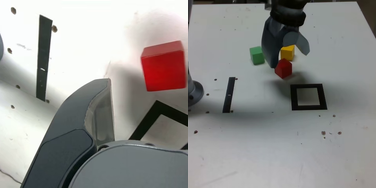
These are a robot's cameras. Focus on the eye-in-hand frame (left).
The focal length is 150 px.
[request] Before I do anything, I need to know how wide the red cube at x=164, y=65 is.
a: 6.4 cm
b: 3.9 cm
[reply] b
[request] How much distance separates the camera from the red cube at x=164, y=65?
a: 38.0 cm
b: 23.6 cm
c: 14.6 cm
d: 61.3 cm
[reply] c
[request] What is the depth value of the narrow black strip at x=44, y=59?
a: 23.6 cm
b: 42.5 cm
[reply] a
